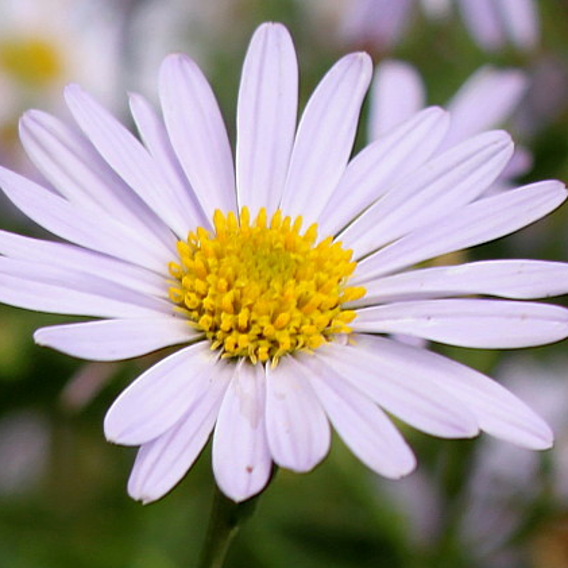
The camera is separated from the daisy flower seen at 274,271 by 5in.
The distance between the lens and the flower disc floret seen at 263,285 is 5in.
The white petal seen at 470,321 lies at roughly 5in from the camera.
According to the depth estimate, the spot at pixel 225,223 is 5in from the camera.
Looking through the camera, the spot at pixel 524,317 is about 5in away.
